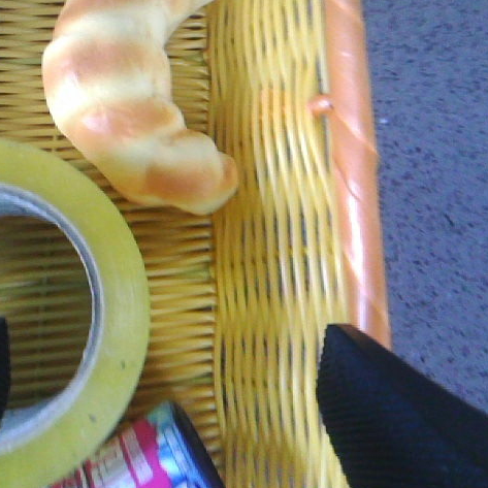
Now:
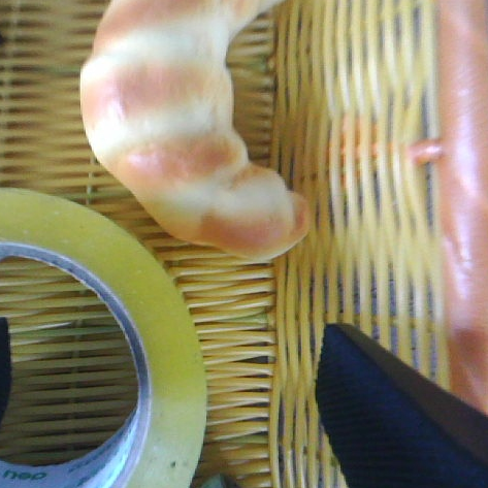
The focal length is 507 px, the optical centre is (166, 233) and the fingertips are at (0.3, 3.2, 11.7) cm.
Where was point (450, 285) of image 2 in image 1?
[343, 211]
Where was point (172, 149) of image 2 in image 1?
[119, 110]
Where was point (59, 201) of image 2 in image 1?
[24, 147]
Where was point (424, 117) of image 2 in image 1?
[318, 79]
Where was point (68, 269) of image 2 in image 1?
[31, 203]
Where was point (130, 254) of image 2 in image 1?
[85, 190]
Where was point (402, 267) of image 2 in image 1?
[309, 205]
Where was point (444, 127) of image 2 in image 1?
[332, 82]
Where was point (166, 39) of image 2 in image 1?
[112, 20]
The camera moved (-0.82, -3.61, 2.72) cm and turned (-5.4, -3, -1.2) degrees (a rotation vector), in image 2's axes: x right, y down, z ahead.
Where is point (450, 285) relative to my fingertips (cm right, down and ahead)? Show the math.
In image 1: (343, 211)
Lens distortion: small
Without the rotation = (343, 211) rotated by (5.4, 3, 1.2) degrees = (376, 166)
Parallax in y = 166 - 285 = -119 px
Pixels from centre = 166 - 233 = -67 px
Depth = (focal length * move down - pixels from centre * move ahead) / parallax = (507 * (-3.61) - (-67) * 2.72) / (-119) = (-1830.27 - (-182.24)) / (-119) = -1648.03 / (-119) = 13.8 cm
Right of the camera = (x - centre x) * depth / focal length = (450 - 166) * 13.8 / 507 = 7.7 cm
Down from the camera = (y - centre y) * depth / focal length = (285 - 233) * 13.8 / 507 = 1.4 cm
Offset = (right, down, depth) - fingertips = (7.7, 1.4, 13.8) - (0.3, 3.2, 11.7) = (7.4, -1.8, 2.1) cm
Between the fingers? no
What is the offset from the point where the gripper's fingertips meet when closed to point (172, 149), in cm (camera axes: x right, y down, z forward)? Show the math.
In image 1: (119, 110)
Lens distortion: small
Without the rotation = (119, 110) rotated by (5.4, 3, 1.2) degrees = (148, 58)
Parallax in y = 58 - 149 = -91 px
Pixels from centre = 58 - 233 = -175 px
Depth = (focal length * move down - pixels from centre * move ahead) / parallax = (507 * (-3.61) - (-175) * 2.72) / (-91) = (-1830.27 - (-476)) / (-91) = -1354.27 / (-91) = 14.9 cm
Right of the camera = (x - centre x) * depth / focal length = (172 - 166) * 14.9 / 507 = 0.2 cm
Down from the camera = (y - centre y) * depth / focal length = (149 - 233) * 14.9 / 507 = -2.5 cm
Offset = (right, down, depth) - fingertips = (0.2, -2.5, 14.9) - (0.3, 3.2, 11.7) = (-0.1, -5.7, 3.2) cm
Between the fingers? no
